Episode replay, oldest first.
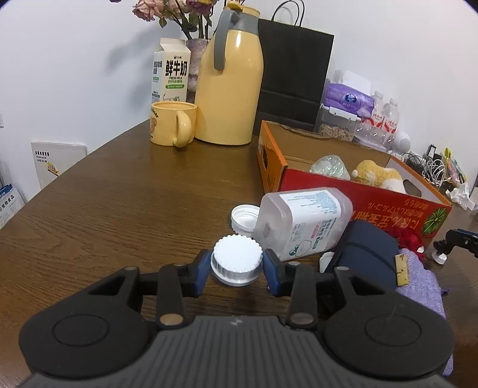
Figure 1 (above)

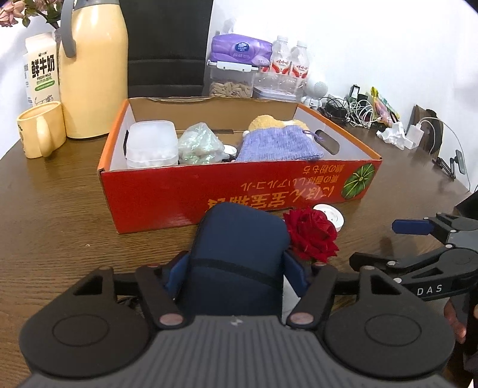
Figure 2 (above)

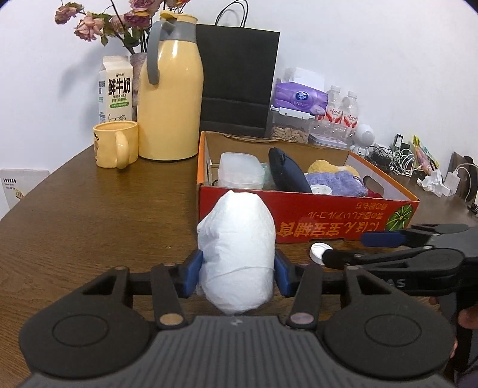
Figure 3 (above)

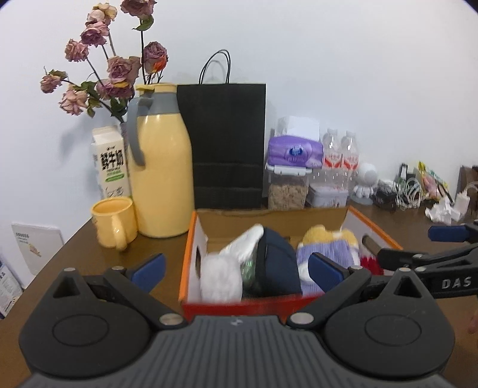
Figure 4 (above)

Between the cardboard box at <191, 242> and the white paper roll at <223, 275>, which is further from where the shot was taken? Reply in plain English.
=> It would be the cardboard box.
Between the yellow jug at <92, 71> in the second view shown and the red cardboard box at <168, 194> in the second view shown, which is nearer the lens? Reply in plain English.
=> Looks like the red cardboard box.
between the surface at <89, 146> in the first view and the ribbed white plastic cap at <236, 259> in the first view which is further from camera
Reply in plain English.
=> The farther one is the surface at <89, 146> in the first view.
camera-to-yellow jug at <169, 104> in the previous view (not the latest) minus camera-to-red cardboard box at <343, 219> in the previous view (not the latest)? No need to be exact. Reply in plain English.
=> It's 5 in farther away.
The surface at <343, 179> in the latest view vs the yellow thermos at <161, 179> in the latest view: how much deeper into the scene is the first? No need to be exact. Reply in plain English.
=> 9 in more distance.
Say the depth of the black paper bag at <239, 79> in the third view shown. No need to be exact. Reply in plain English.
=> 20 in.
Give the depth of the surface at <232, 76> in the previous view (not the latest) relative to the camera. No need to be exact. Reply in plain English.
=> Depth: 20 in.
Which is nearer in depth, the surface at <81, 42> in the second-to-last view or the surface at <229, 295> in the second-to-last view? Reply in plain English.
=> The surface at <229, 295> in the second-to-last view is closer.
